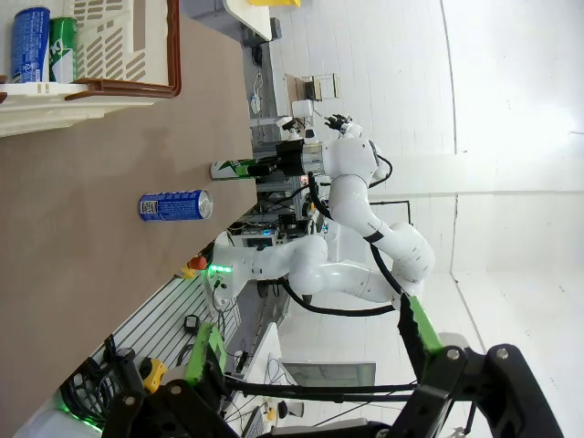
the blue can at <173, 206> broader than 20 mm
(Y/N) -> Y
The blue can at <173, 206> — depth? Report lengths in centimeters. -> 54.9 cm
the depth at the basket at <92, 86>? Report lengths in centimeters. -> 21.8 cm
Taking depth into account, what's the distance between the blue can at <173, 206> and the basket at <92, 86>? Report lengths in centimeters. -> 34.4 cm
